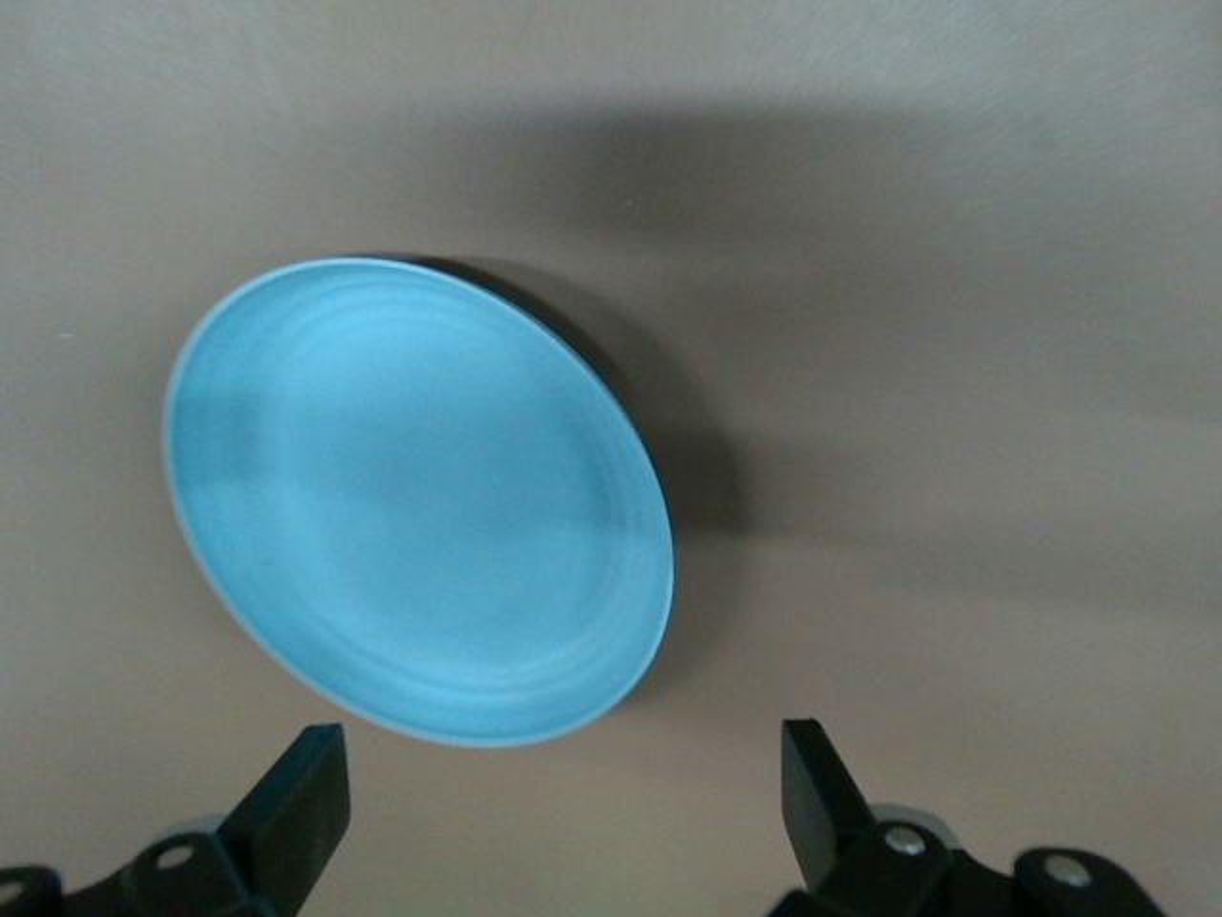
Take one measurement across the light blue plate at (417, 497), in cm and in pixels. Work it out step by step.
Real span ≈ 20.4 cm
Edge pixels: (212, 311), (628, 691)
Apparent span = √((628 - 212)² + (691 - 311)²) = 563 px
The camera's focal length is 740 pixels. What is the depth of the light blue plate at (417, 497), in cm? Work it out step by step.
Distance = focal length · real span / apparent span = 740 · 20.4 / 563 = 26.8 cm
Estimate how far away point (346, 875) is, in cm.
42.0
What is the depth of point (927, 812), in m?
0.296
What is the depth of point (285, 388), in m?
0.283
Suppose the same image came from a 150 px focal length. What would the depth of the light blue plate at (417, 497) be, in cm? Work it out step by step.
Distance = focal length · real span / apparent span = 150 · 20.4 / 563 = 5.4 cm
